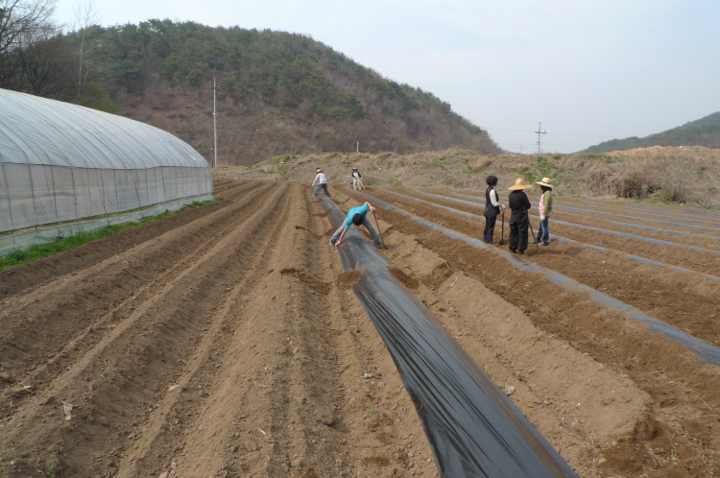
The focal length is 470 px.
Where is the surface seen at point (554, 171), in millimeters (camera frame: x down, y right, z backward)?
(-4281, 12296, -29781)

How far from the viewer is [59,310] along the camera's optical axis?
5.67 meters

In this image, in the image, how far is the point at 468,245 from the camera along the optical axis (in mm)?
9758

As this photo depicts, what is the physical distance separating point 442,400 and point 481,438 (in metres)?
0.51

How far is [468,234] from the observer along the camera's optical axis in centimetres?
1170

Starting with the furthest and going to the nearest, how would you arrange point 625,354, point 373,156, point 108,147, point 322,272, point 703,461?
point 373,156 → point 108,147 → point 322,272 → point 625,354 → point 703,461

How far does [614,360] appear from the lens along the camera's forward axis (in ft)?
14.8

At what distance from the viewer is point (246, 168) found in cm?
4150

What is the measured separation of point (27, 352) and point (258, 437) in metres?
2.89

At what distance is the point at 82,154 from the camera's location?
11.0 meters

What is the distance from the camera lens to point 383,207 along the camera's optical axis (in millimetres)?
17656

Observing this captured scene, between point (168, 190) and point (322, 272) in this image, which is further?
point (168, 190)

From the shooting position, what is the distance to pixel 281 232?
12352mm

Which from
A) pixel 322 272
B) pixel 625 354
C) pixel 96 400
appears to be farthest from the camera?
pixel 322 272

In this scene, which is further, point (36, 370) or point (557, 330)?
point (557, 330)

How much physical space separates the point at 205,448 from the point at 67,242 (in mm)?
7804

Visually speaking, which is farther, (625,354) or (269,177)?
(269,177)

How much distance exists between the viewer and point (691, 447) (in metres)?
3.17

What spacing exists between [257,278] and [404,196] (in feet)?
50.9

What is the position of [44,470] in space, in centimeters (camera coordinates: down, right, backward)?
(149, -203, -303)

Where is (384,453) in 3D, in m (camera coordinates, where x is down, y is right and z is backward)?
(1.52, 0.17, -3.33)

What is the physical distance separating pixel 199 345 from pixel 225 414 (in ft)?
6.09

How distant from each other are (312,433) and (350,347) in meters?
1.70
